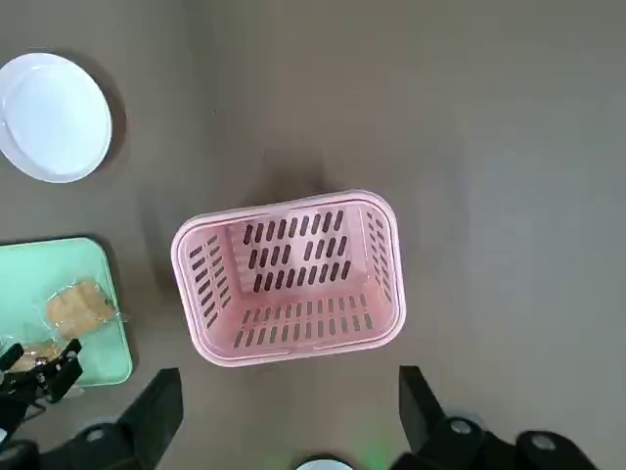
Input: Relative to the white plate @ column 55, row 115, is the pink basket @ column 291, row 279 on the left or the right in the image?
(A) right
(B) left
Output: (A)
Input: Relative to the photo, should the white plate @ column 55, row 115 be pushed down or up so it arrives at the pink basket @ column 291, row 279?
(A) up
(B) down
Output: (B)
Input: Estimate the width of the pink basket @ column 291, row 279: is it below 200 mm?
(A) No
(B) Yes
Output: (A)
